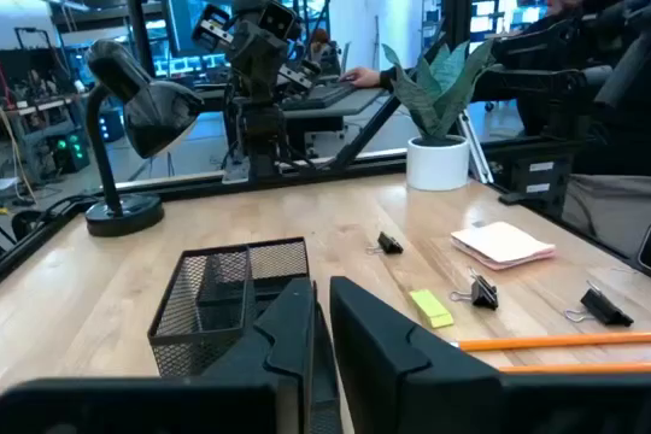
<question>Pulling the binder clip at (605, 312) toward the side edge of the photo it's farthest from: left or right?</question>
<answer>Left.</answer>
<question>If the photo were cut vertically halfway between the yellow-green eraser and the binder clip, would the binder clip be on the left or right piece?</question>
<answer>Right.</answer>
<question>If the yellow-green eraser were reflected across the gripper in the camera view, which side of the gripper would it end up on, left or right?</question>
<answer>Left.</answer>
